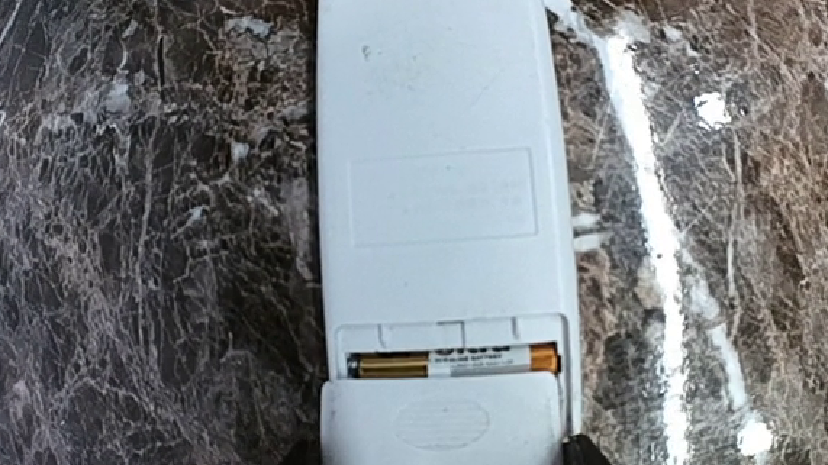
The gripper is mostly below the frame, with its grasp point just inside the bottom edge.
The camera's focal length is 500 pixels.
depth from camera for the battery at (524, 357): 98 mm
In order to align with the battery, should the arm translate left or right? right
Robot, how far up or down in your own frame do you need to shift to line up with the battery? up: 18 mm
